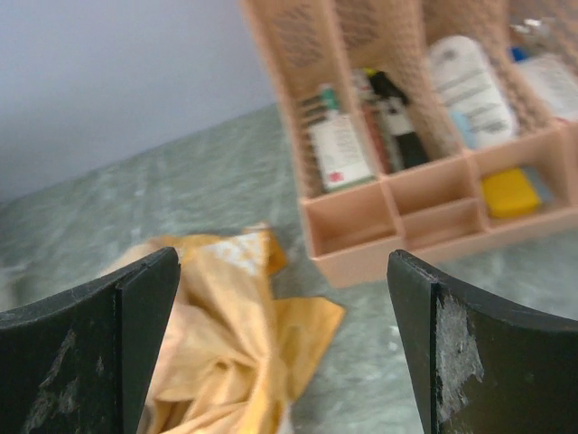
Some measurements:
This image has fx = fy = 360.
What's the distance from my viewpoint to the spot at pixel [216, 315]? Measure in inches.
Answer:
13.5 inches
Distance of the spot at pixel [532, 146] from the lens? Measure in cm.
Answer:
32.6 centimeters
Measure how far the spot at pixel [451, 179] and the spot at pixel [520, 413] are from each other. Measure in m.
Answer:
0.302 meters
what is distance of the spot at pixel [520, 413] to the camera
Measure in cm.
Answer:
6.7 centimeters
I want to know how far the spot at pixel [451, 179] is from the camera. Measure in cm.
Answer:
34.0 centimeters
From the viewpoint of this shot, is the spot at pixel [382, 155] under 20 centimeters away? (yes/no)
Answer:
no
